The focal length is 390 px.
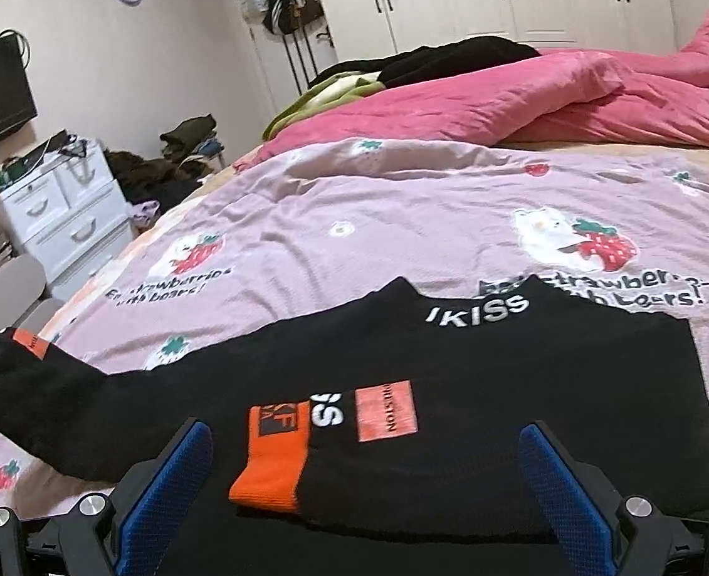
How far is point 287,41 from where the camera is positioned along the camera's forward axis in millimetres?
2732

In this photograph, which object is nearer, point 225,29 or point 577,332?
point 577,332

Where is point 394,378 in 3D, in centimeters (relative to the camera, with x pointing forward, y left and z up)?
(28.6, -3.0, -6.8)

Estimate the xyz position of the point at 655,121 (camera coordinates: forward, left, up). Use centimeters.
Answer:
(64.3, -70.7, 41.6)

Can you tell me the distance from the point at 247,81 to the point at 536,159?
3.125 m

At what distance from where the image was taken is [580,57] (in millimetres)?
678

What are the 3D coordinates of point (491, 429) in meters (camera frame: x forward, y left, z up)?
(0.225, -0.088, -0.090)

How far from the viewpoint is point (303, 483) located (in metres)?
0.213

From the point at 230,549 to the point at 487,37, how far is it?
1.239m

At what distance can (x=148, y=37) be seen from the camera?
1.911 metres

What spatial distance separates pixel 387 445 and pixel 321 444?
46mm

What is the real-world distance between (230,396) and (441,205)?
1.242 feet

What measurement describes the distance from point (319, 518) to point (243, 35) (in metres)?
3.614

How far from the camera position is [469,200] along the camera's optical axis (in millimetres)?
521

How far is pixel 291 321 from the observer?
36.9cm

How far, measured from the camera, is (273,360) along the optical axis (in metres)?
0.325

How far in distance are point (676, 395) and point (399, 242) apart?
0.352m

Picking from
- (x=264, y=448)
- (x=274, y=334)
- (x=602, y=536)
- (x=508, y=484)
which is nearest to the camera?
(x=602, y=536)

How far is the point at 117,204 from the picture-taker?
4.777 feet

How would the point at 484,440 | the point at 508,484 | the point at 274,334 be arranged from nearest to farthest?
the point at 508,484 → the point at 484,440 → the point at 274,334

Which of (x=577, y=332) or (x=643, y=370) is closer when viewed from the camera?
(x=643, y=370)

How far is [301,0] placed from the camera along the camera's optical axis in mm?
2405
